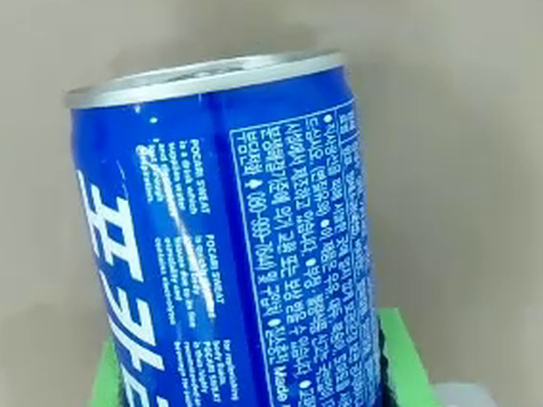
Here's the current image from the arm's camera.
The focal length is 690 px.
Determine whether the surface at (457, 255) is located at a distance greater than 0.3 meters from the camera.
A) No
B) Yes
A)
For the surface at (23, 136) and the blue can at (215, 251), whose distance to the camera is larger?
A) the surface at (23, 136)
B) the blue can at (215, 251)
A)
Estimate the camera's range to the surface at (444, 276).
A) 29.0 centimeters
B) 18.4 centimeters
B)
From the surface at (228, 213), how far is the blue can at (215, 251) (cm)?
0.6 centimeters
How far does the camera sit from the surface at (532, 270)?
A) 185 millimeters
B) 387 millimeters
A)
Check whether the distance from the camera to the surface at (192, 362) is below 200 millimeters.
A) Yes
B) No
A)
